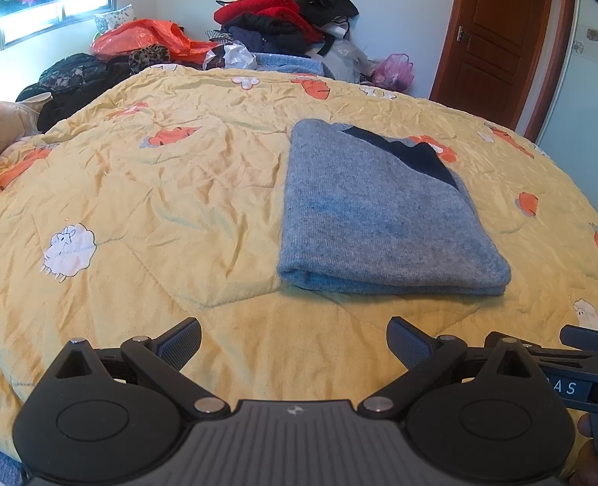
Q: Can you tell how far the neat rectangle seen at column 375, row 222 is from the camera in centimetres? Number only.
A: 23.1
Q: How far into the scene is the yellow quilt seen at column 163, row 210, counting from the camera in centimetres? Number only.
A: 25.2
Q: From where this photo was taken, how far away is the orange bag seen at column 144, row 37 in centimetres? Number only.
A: 70.1
